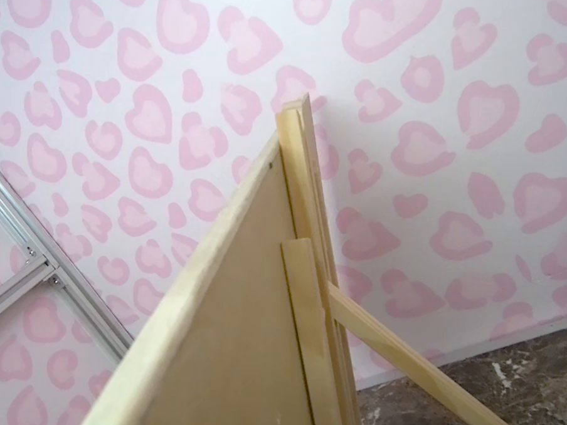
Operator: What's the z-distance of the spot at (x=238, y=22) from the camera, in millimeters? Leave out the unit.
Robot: 494
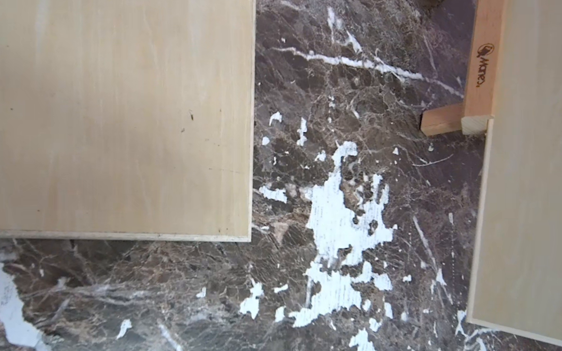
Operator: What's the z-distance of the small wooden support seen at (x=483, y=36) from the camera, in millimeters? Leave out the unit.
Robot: 312
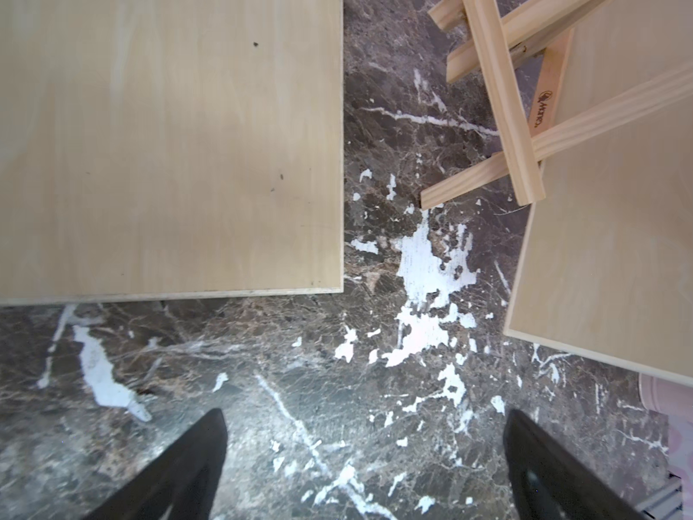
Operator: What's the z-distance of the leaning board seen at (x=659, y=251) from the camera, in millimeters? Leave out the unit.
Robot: 177
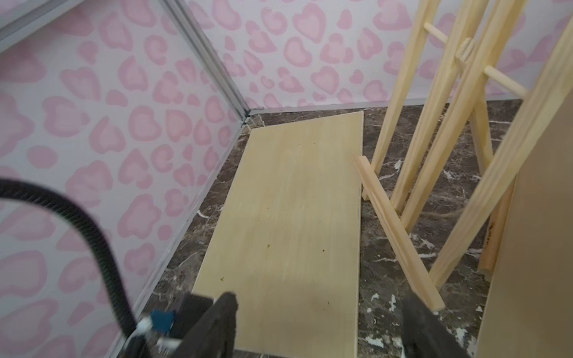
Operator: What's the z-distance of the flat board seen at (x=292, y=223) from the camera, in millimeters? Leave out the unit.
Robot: 484
